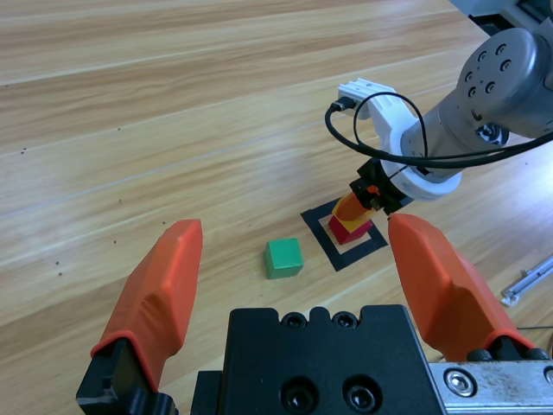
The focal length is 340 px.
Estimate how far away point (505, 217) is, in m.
0.596
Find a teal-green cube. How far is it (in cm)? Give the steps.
Location: (282, 252)
Opposite edges: (280, 239), (286, 277)
Size in pixels = sqrt((286 - 280)**2 + (277 - 239)**2) = 38 px
Actual size ~ 5.1 cm
Distance from the camera = focal length * actual size / size in pixels = 340 * 5.1 / 38 = 45.6 cm
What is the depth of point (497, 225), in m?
0.583
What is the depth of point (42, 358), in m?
0.368
